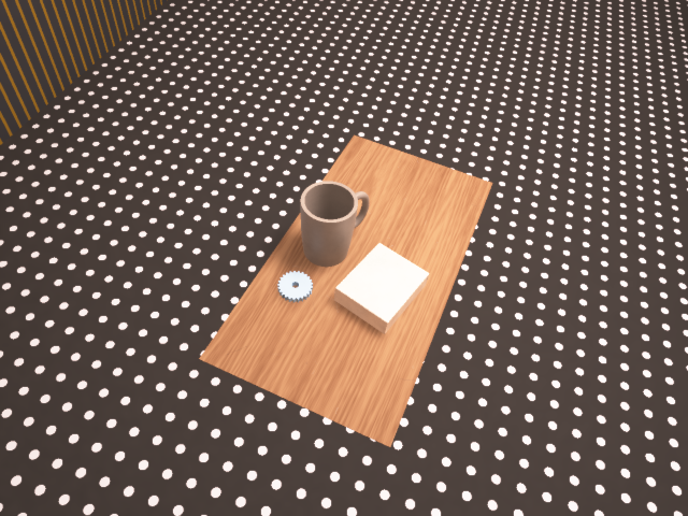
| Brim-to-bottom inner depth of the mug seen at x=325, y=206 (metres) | 0.085 |
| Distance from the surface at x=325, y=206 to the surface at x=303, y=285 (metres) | 0.108 |
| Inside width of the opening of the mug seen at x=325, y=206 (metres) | 0.061 |
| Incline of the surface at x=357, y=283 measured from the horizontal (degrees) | 0 |
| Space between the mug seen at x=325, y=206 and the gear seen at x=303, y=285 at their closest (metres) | 0.023 |
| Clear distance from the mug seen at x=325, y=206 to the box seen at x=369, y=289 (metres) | 0.027 |
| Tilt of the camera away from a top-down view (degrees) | 38 |
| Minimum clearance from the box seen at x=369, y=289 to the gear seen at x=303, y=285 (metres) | 0.030 |
